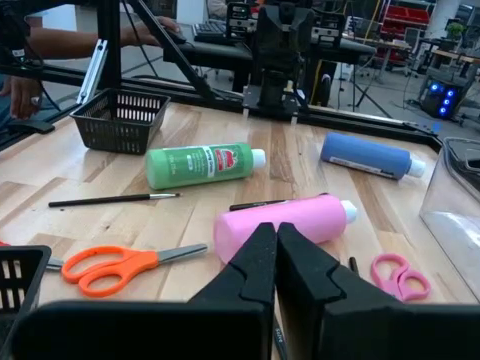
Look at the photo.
(1) Facing the same way as the lens, would the pink bottle at pixel (319, 214) be off to your left or right?
Solution: Right.
(2) Suppose a light puff of air blows the green bottle at pixel (190, 165) slightly toward the camera's right. Do the green bottle at pixel (190, 165) and the pink bottle at pixel (319, 214) end up closer together or further apart?
Solution: Closer together.
